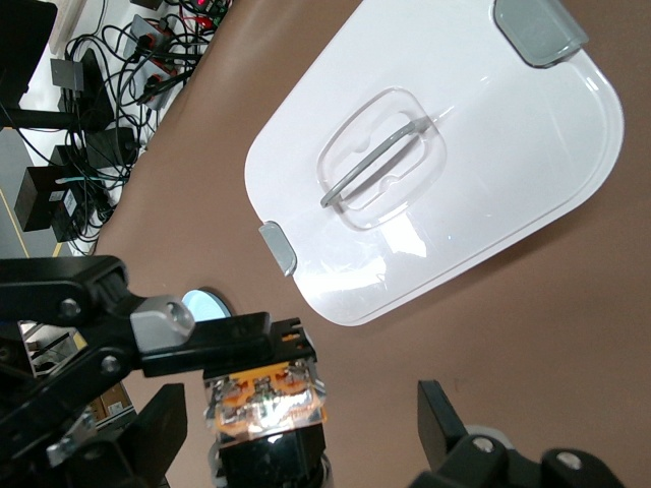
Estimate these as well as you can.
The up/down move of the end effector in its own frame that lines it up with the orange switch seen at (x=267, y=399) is 0.016 metres down.
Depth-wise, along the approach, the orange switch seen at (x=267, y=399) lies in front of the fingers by 0.022 metres.
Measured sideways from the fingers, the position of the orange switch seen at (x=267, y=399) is 0.018 metres to the left.
